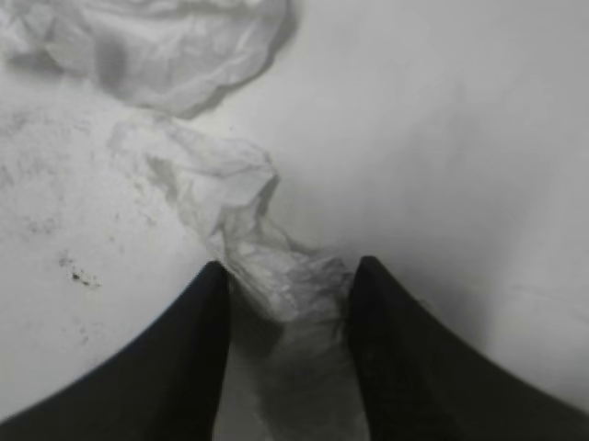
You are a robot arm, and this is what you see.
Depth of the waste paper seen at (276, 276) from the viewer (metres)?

0.117 m

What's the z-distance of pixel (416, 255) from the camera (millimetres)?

125 mm

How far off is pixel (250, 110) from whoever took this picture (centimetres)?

12.2 cm

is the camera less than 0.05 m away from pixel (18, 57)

No

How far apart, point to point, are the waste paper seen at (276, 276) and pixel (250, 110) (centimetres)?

4.5 cm

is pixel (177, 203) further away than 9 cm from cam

Yes

